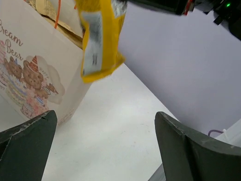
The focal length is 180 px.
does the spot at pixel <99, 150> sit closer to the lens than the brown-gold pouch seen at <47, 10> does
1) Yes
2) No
2
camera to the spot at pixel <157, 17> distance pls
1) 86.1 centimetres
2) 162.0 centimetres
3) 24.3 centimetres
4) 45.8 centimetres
1
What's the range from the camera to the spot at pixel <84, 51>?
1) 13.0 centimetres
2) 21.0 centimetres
2
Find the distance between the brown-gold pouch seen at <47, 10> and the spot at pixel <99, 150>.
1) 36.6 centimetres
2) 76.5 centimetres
1
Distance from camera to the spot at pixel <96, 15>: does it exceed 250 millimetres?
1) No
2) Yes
1
